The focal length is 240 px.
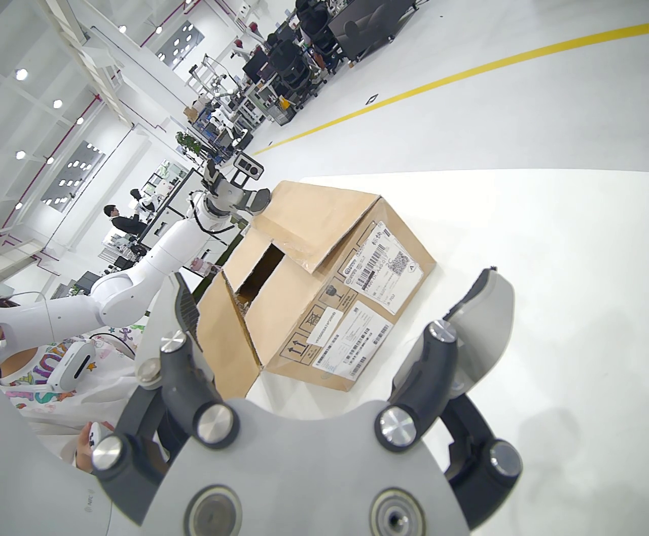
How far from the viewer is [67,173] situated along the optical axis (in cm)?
527.3

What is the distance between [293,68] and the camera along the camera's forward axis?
144.08 inches

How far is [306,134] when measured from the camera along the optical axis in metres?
3.43

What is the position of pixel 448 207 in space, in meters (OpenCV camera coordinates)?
(0.215, -0.080, 0.387)

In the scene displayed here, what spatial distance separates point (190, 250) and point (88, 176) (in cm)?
735.6

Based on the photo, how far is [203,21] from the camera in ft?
17.76

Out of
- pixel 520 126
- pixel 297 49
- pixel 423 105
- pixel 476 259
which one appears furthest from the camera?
pixel 297 49

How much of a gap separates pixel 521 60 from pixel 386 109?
3.608 ft

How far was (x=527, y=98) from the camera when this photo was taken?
1151 mm

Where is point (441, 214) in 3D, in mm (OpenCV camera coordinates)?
(204, -70, 390)

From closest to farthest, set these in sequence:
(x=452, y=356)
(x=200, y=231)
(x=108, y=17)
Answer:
(x=452, y=356) < (x=200, y=231) < (x=108, y=17)

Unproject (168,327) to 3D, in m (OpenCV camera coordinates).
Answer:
(-0.054, 0.026, 0.087)

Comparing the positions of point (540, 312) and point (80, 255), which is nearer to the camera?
point (540, 312)

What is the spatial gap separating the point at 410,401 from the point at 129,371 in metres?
1.02

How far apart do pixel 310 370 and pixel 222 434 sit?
0.27 meters

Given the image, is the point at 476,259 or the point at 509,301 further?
the point at 476,259

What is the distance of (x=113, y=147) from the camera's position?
5707 mm

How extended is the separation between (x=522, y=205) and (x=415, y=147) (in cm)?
153.2

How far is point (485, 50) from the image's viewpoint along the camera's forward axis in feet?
5.27

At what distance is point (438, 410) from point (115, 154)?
7.72 meters

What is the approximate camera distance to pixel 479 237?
0.33 m

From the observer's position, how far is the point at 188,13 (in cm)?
526.1

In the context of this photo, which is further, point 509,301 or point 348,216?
point 348,216
